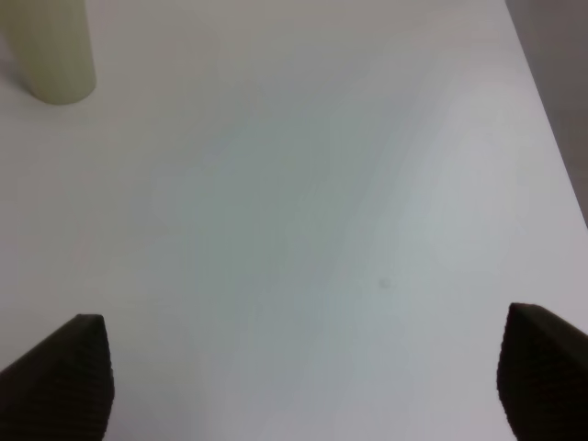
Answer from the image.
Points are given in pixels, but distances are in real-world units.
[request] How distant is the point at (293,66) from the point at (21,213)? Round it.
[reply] ~28 centimeters
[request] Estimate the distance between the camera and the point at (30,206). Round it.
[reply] ~42 centimeters
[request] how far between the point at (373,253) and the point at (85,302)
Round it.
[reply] ~21 centimeters
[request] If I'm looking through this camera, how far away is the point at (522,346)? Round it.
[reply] ~11 centimeters
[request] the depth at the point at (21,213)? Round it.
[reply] ~41 centimeters
